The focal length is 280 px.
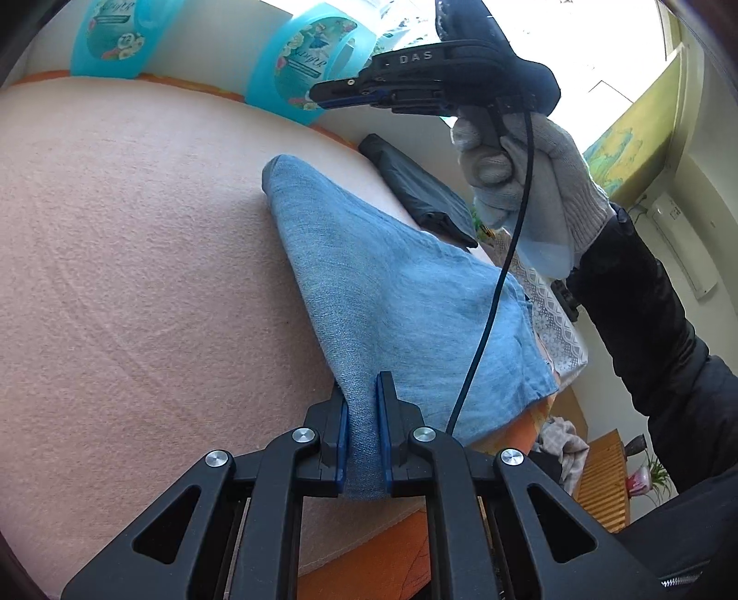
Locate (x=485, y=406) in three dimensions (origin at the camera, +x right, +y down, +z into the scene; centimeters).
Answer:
(9.4, 8.0, 20.7)

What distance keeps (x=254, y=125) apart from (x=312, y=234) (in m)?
0.294

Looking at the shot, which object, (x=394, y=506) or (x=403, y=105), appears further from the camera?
(x=403, y=105)

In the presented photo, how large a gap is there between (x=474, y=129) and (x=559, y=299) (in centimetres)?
126.6

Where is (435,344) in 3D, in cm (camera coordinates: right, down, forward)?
(5.0, 2.7, 20.7)

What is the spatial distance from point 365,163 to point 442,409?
475 mm

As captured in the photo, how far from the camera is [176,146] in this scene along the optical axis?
0.192 metres

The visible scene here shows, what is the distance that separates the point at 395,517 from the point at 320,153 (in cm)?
44.7

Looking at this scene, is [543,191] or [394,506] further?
[543,191]

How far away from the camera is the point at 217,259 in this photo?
14.9cm

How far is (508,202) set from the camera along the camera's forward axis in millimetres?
173

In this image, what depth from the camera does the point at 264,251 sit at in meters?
0.179

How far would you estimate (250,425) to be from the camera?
10.8 cm

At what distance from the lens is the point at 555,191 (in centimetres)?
15.8

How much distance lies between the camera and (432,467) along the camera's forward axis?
0.220ft

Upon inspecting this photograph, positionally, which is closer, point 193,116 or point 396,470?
point 396,470

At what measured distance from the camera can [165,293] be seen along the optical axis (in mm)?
116
